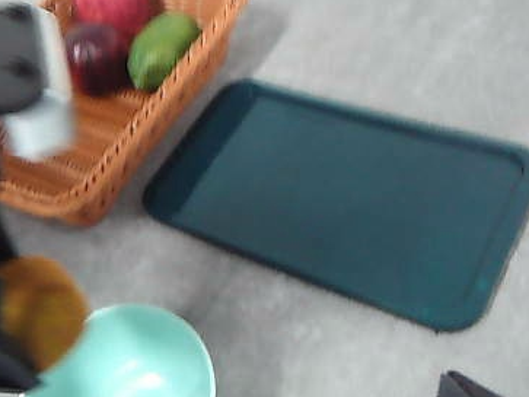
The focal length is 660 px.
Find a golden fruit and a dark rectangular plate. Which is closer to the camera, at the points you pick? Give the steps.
Golden fruit: pixel (41, 311), depth ≈ 30.2 cm
Dark rectangular plate: pixel (351, 200), depth ≈ 48.4 cm
Compare the depths: 30.2 < 48.4
Closer to the camera: golden fruit
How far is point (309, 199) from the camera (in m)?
0.494
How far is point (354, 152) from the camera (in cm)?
51.1
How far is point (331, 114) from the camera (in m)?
0.538
